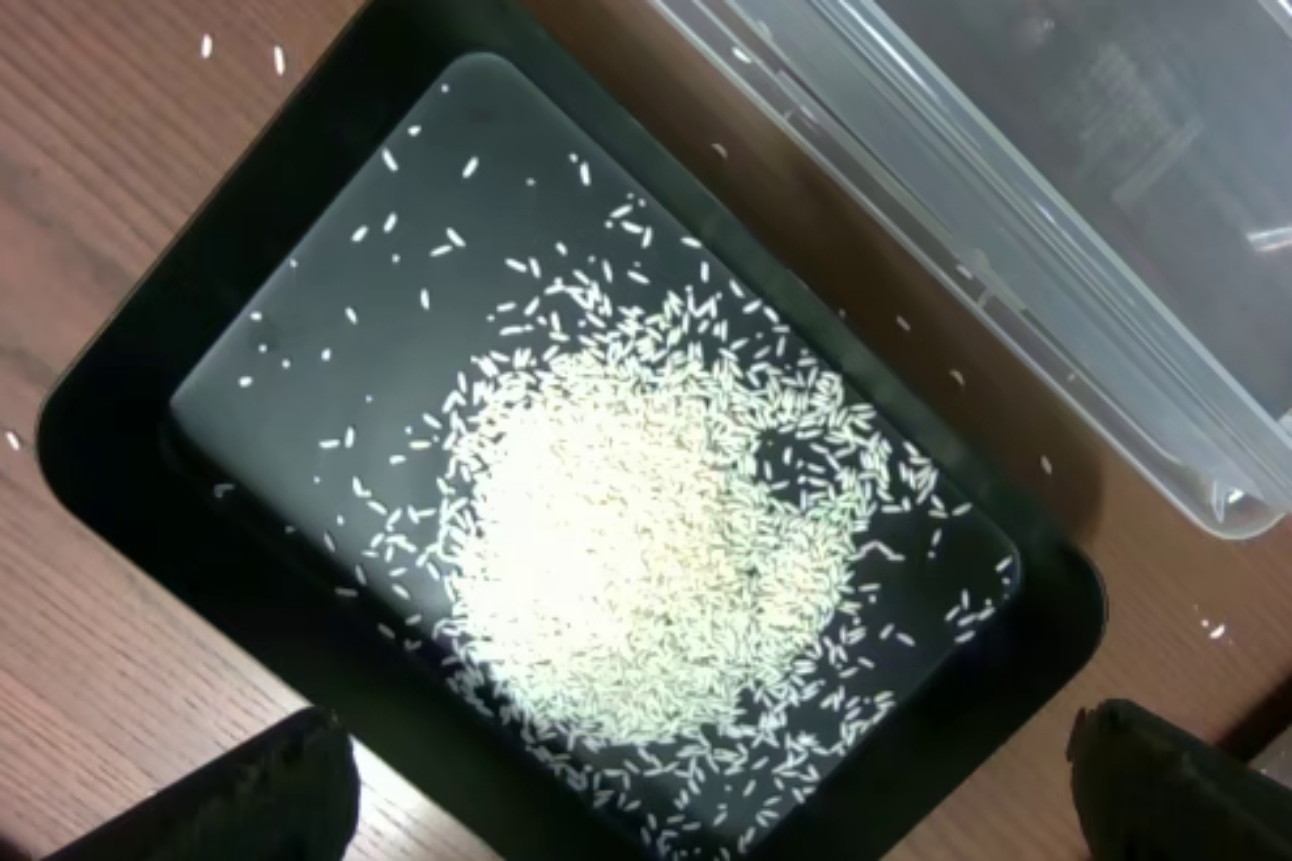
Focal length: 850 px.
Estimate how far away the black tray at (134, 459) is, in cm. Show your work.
Real size ~ 27.8 cm
Edge pixels: (221, 187), (897, 839)
Size in the image = sqrt((897 - 221)**2 + (839 - 187)**2) = 939 px
Depth = focal length * real size / size in the image = 850 * 27.8 / 939 = 25.2 cm
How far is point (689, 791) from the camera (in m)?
0.295
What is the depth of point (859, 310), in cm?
26.9
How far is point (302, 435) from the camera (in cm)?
27.0
